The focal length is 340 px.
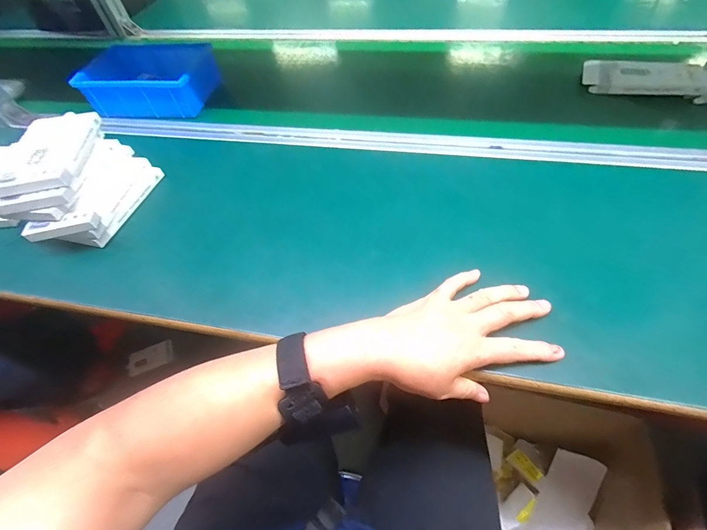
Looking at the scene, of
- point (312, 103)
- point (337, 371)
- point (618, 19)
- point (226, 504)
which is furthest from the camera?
point (618, 19)

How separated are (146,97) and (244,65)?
0.585 feet

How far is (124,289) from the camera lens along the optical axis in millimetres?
525

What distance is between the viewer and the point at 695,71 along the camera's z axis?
489mm

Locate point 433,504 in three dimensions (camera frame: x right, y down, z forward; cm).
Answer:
(9.4, 28.0, 39.7)

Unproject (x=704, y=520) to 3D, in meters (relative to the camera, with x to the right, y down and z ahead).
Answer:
(0.515, 0.376, 0.498)

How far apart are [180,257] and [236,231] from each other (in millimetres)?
92

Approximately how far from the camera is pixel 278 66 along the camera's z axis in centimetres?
66.6

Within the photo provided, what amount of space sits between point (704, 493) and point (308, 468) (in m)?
0.59

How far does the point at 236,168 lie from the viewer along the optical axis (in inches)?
20.34

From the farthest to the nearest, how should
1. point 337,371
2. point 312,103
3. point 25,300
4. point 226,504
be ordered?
point 312,103 > point 226,504 > point 25,300 > point 337,371

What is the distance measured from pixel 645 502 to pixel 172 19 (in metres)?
1.54

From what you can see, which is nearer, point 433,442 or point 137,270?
point 433,442

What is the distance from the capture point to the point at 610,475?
2.252 feet

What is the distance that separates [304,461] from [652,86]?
2.476ft

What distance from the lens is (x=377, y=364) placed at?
10.41 inches

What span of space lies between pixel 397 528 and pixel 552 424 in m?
0.59

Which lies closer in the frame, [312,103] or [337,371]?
[337,371]

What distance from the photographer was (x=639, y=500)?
0.59 metres

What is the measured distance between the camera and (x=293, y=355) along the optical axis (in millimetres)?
267

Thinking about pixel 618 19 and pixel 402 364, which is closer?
pixel 402 364

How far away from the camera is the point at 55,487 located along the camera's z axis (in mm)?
210

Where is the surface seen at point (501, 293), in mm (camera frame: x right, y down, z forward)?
(141, 28, 322)
